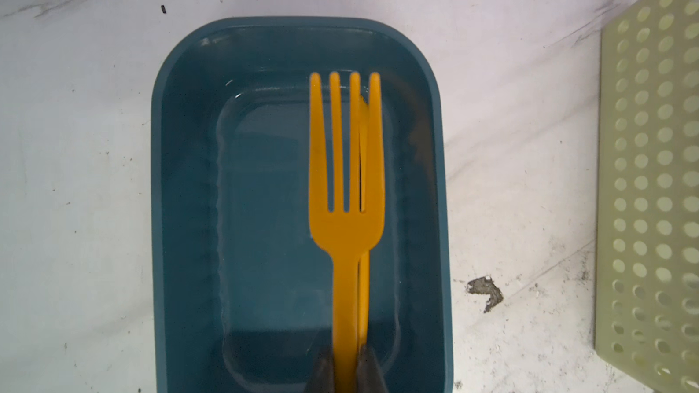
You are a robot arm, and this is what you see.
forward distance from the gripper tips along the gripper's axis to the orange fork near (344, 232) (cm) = 1.3
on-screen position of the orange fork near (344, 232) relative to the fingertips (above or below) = above
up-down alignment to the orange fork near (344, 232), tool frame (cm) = up 3.9
